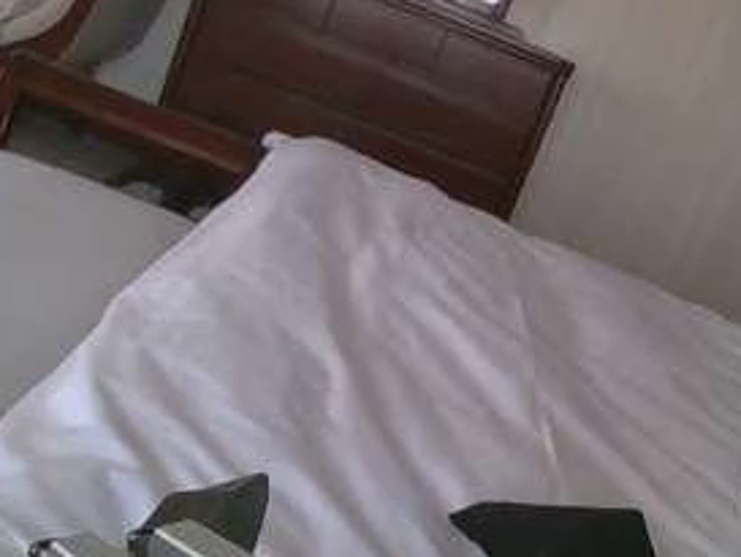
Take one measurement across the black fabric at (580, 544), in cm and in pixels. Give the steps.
True size ≈ 11.8 cm
Endpoints: (479, 544), (650, 544)
Apparent size = 650 - 479 = 171 px
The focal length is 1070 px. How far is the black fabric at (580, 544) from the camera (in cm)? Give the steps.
Distance = focal length * true size / apparent size = 1070 * 11.8 / 171 = 73.8 cm
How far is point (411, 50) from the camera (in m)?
3.241
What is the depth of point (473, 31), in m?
3.232
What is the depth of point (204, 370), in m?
0.848
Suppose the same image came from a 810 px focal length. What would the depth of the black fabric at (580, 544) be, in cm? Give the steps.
Distance = focal length * true size / apparent size = 810 * 11.8 / 171 = 55.9 cm
